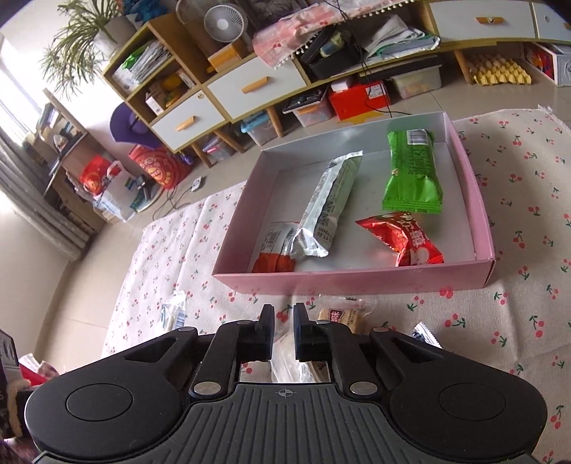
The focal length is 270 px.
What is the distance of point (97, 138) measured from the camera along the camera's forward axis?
147.7 centimetres

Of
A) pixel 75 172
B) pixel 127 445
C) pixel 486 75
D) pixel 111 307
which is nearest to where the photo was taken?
pixel 127 445

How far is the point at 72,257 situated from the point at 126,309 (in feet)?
7.373

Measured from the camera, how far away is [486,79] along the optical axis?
26.53 inches

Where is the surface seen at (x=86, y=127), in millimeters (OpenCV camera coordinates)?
(-1443, -854, 1383)

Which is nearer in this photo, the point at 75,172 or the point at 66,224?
the point at 75,172

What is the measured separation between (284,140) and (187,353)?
1160 mm

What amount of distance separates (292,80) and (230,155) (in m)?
0.543

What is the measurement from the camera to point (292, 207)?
1.077 feet

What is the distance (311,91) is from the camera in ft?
3.086

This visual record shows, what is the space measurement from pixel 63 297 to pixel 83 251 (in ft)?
1.644

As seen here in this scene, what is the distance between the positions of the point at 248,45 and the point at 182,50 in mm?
274

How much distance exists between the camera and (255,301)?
0.276 m

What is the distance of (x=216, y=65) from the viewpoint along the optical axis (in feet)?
2.774

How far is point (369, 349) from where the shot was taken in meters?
0.079

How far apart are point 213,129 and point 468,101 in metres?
1.079

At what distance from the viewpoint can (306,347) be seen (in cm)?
8.8

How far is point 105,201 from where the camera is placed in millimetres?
1516

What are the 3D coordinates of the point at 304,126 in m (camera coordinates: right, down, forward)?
(0.078, -0.529, 1.097)

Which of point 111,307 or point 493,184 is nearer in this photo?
point 493,184

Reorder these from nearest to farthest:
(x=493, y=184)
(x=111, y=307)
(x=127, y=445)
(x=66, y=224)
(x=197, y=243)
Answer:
(x=127, y=445) < (x=493, y=184) < (x=197, y=243) < (x=111, y=307) < (x=66, y=224)

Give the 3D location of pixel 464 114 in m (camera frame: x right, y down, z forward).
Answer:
(0.612, -0.454, 0.681)

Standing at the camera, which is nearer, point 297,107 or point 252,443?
point 252,443
